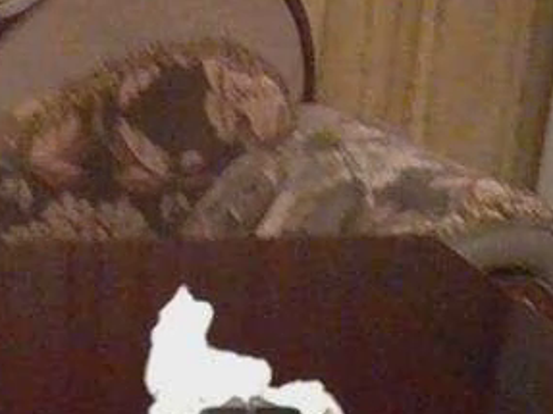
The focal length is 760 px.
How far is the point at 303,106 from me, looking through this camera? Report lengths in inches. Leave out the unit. 65.4
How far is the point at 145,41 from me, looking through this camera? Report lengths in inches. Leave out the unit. 60.4
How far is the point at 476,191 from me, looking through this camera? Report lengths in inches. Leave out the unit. 39.8
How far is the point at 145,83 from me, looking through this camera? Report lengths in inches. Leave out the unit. 54.4
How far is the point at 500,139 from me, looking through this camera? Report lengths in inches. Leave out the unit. 99.9
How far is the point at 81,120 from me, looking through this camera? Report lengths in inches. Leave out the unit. 53.8
